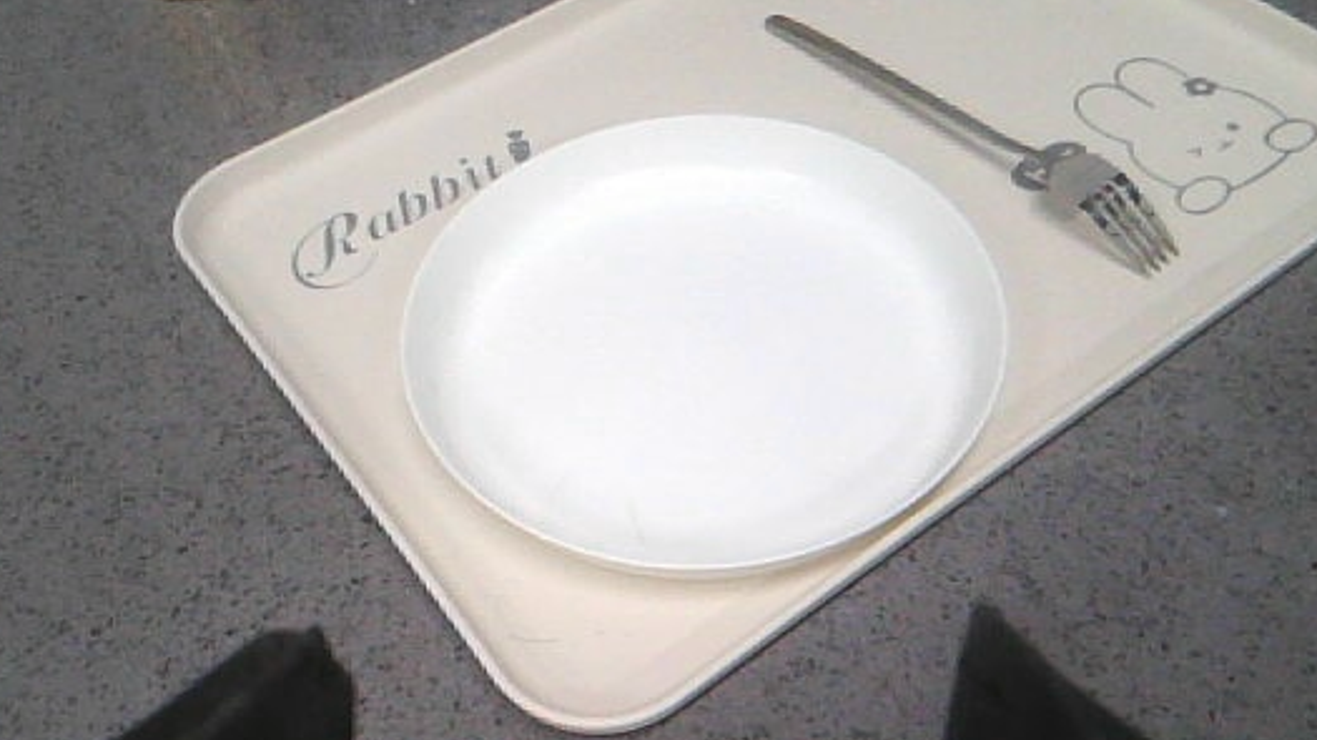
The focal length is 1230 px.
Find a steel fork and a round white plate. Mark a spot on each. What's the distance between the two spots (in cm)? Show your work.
Steel fork: at (984, 139), depth ≈ 44.3 cm
Round white plate: at (701, 339), depth ≈ 39.2 cm
Gap in the image plane ≈ 12.9 cm
Depth gap = 44.3 - 39.2 = 5.1 cm
Total distance = √(gap in the image plane² + depth gap²) = √(12.9² + 5.1²) = 13.9 cm
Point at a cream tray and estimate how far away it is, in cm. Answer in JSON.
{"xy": [598, 676], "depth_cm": 32.7}
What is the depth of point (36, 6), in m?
0.535
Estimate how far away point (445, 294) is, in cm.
39.5
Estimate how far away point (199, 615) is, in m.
0.348
